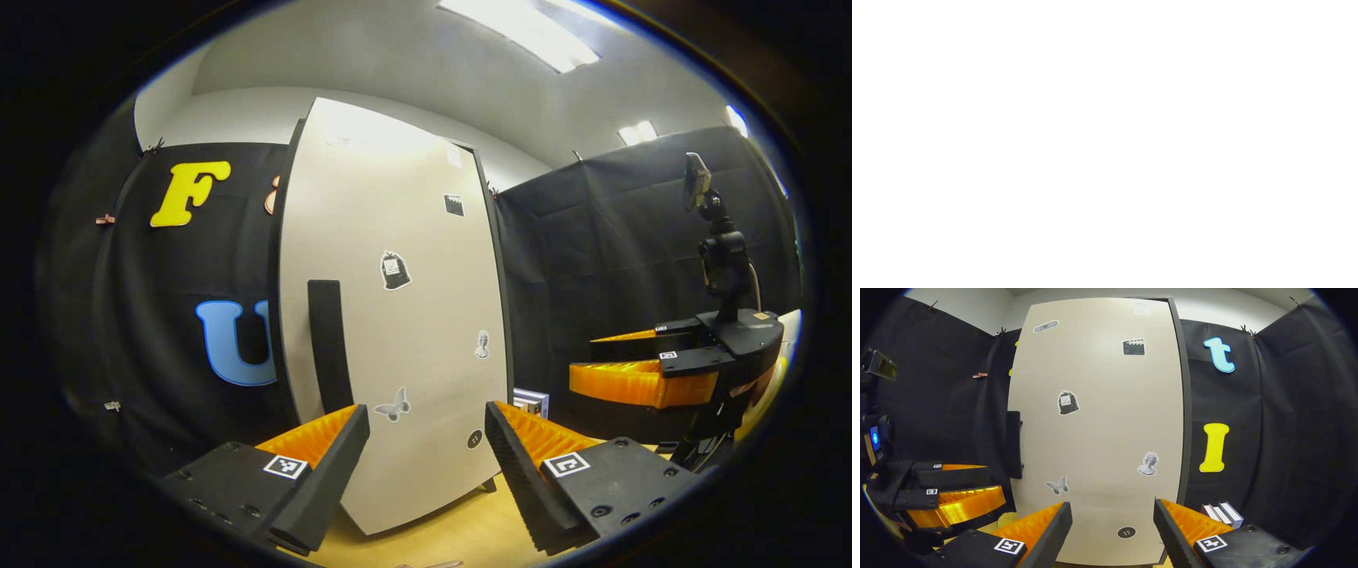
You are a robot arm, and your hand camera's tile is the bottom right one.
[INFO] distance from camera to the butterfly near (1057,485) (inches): 13.8
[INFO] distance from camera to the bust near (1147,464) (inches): 13.4
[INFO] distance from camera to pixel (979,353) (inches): 37.8
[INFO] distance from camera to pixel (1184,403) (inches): 13.0
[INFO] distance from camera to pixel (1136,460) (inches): 13.4
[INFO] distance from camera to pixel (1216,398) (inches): 33.9
